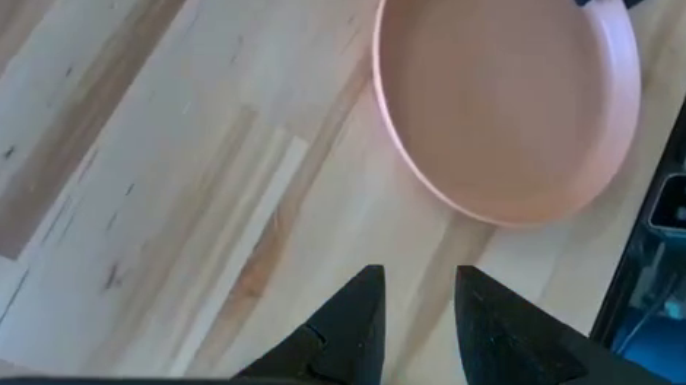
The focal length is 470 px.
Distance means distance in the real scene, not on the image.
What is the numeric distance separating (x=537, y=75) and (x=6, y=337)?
317 millimetres

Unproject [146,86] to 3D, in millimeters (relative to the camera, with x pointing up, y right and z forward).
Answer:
(50, -93, 235)

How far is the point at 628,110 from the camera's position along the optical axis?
29.8 cm

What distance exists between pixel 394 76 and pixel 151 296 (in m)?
0.17

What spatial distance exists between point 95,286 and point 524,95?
0.26m

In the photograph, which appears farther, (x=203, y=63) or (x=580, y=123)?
(x=580, y=123)

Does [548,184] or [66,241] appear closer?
[66,241]

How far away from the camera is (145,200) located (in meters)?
0.23

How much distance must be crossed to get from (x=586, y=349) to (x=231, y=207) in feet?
0.66

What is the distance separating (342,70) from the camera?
262mm

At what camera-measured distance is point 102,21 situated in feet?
0.76

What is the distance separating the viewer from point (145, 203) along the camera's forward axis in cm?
23.3

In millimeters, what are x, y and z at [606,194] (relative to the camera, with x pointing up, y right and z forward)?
(-1, 183, 312)

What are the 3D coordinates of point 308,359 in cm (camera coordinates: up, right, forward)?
(-2.3, -0.5, 6.4)

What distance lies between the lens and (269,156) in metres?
0.25

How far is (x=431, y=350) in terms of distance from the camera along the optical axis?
0.27m

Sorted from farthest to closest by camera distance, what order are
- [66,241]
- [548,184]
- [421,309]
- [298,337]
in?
[548,184] > [421,309] > [66,241] > [298,337]

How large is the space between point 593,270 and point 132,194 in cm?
28.6

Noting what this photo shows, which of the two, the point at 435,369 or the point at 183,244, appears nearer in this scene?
the point at 183,244

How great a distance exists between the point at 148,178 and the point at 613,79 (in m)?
0.29

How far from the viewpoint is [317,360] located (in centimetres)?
6.3

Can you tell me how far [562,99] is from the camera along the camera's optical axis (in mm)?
303

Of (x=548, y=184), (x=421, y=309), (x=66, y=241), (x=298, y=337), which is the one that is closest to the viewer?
(x=298, y=337)
